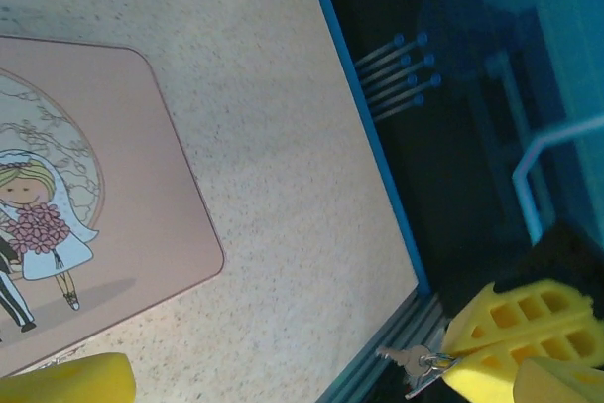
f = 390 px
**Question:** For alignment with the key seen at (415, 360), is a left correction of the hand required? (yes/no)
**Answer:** no

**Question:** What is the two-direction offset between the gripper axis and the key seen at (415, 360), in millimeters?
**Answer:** right by 42 and down by 58

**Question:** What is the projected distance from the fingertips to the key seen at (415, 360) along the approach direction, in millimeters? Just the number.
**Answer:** 62

